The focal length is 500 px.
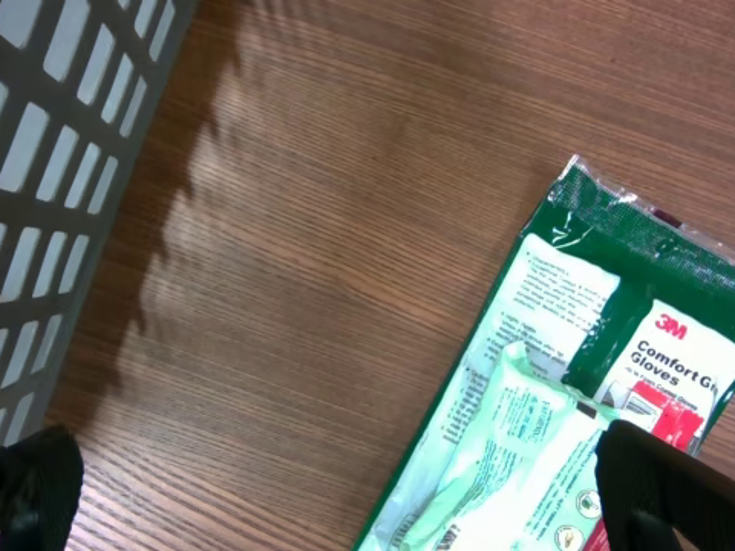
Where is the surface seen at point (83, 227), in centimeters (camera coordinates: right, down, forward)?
(-12.1, -2.0, 20.3)

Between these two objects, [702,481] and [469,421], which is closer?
[702,481]

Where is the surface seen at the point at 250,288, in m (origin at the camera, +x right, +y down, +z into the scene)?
(-0.063, 0.007, 0.263)

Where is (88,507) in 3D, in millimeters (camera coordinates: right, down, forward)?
(-149, 124, 255)

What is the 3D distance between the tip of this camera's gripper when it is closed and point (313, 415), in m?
0.17

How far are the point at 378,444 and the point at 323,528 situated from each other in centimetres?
5.4

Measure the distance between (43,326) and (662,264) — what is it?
296mm

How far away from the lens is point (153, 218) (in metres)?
0.26

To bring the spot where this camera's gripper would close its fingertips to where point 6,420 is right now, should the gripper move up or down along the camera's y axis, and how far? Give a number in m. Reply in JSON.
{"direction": "down", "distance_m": 0.025}

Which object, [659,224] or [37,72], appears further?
[659,224]

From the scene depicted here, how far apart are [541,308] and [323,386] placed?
12.0 cm

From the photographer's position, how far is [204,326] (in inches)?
10.27

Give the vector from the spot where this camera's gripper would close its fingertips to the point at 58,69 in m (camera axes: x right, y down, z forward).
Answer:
(-0.087, -0.097, 0.050)

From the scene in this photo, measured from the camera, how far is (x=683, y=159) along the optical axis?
279mm

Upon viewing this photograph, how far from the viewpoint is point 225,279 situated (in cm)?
26.2

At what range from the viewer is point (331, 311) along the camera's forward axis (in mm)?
265

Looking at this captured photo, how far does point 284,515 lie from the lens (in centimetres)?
26.1

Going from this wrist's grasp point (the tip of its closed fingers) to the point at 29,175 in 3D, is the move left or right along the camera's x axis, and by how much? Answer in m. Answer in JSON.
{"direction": "left", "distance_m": 0.100}

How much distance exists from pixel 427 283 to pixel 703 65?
0.638 feet

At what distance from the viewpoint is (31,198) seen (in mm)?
155

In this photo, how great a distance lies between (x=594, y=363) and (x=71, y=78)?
26.0 cm

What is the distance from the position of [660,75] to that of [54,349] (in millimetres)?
345

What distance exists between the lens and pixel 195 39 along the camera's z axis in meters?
0.27

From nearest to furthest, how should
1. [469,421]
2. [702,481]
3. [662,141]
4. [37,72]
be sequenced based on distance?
[702,481] < [37,72] < [469,421] < [662,141]

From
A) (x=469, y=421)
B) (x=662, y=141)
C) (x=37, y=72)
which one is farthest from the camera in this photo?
(x=662, y=141)

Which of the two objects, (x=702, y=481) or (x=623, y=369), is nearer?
(x=702, y=481)

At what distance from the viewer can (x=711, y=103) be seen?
0.28 m
